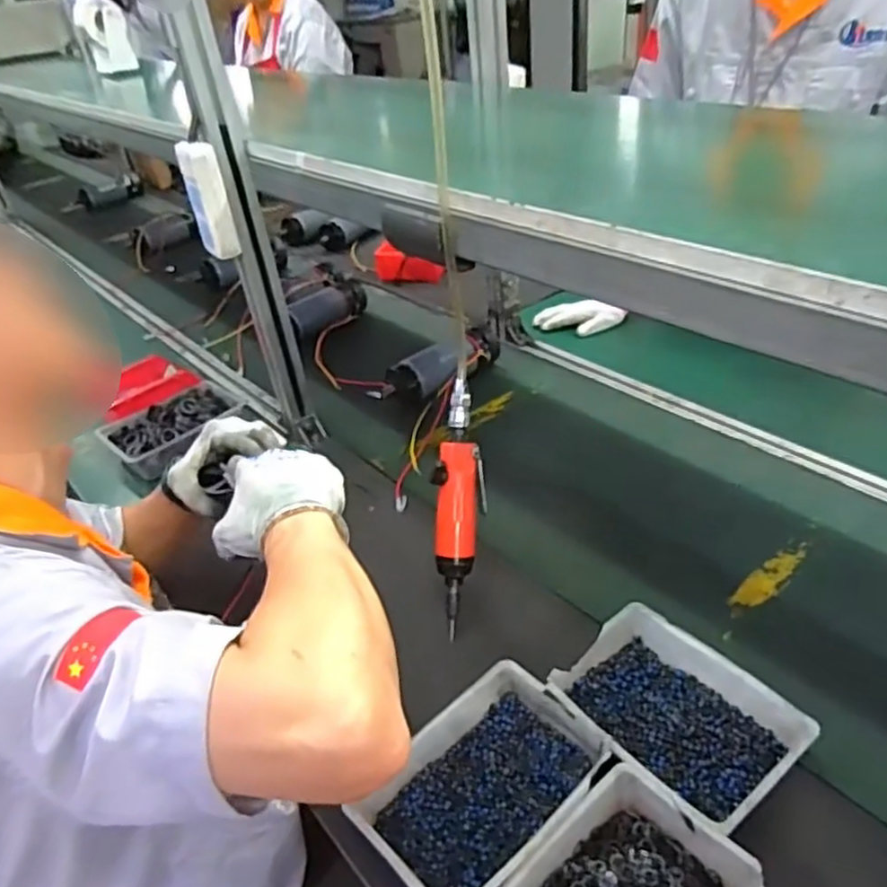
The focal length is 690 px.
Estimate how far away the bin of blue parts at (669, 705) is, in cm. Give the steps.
Opposite edges: (596, 639), (776, 784)
True span ≈ 21.2 cm
Apparent span = √((776 − 596)² + (784 − 639)²) = 231 px
Depth = focal length × true span ÷ apparent span = 690 × 21.2 ÷ 231 = 63.3 cm
